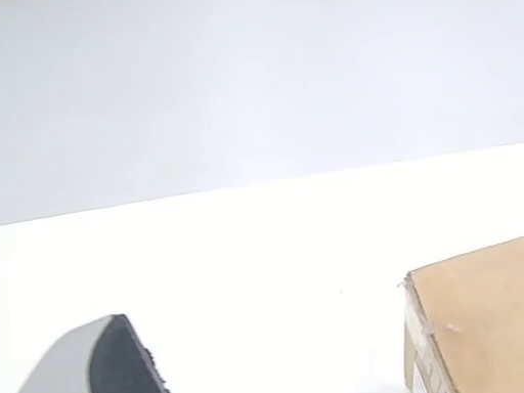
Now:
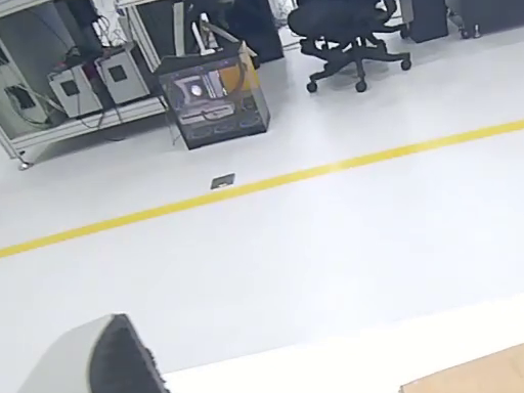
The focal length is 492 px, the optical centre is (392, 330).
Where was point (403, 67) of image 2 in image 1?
out of view
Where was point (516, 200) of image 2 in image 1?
[466, 20]
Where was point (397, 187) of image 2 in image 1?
out of view
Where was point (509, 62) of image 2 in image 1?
out of view
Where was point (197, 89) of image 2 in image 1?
out of view
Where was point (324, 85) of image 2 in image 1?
out of view
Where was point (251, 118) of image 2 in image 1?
out of view
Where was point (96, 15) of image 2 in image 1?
out of view
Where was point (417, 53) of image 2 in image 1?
out of view
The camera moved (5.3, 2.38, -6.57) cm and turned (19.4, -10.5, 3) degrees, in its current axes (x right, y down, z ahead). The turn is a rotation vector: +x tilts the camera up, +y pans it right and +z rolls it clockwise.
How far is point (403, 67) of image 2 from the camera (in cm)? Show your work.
In image 1: out of view, so can't triangulate
Estimated depth ≈ 299.9 cm
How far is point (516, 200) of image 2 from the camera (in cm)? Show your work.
In image 1: (466, 20)
Lens distortion: too large to triangulate
Estimated depth ≈ 184.0 cm
